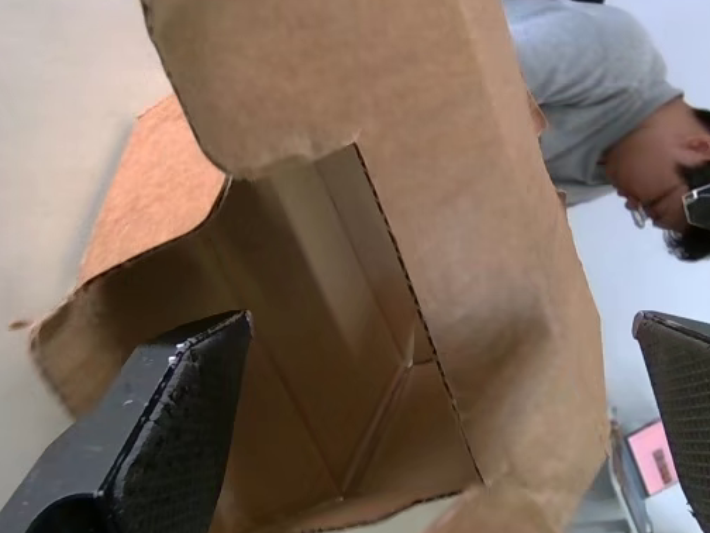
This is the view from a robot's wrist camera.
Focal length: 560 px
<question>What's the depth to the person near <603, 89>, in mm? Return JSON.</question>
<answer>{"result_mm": 802}</answer>
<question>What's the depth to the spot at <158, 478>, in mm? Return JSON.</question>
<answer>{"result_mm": 65}</answer>
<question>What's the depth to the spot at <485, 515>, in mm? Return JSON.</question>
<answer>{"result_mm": 83}</answer>
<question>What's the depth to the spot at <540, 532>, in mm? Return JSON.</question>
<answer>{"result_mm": 86}</answer>
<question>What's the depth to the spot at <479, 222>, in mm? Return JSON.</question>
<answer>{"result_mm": 92}</answer>
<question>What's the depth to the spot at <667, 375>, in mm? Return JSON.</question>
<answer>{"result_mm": 90}</answer>
